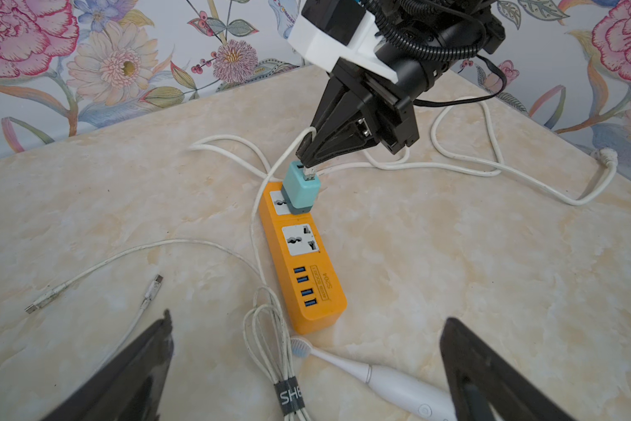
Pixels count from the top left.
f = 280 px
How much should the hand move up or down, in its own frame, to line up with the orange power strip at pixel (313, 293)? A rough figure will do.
Down by 12 centimeters
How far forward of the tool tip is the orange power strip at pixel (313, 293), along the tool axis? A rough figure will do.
13 centimeters
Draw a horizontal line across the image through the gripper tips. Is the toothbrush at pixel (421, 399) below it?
Yes
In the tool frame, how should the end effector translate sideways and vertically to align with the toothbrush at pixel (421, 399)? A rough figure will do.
Right by 10 centimeters / down by 18 centimeters
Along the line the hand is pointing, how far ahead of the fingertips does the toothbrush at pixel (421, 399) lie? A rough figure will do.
7 centimeters
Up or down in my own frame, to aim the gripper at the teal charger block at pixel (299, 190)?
Down
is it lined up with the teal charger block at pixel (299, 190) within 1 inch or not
No
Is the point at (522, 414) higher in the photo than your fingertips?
No
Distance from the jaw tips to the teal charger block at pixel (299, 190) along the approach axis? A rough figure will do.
20 centimeters
